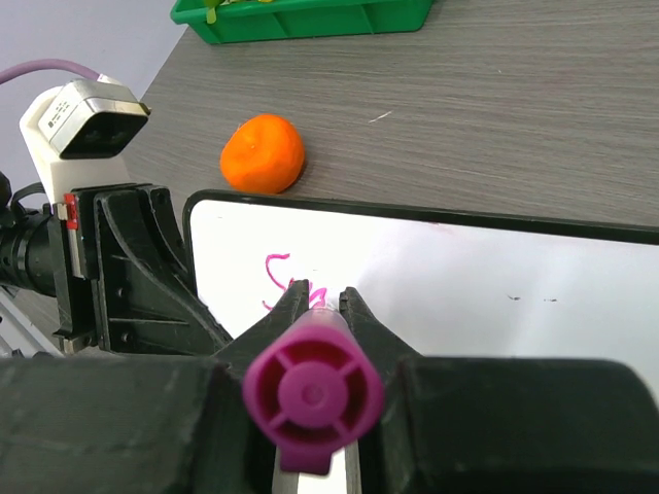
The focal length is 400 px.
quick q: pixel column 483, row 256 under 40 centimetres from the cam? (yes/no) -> yes
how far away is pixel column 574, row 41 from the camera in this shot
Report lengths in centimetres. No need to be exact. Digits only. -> 33
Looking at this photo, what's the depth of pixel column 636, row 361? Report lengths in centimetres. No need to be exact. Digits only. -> 14
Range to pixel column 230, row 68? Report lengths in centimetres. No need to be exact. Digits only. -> 54
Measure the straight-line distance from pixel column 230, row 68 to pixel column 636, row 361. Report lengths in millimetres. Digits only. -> 546
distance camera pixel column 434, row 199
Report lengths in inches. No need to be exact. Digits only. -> 13
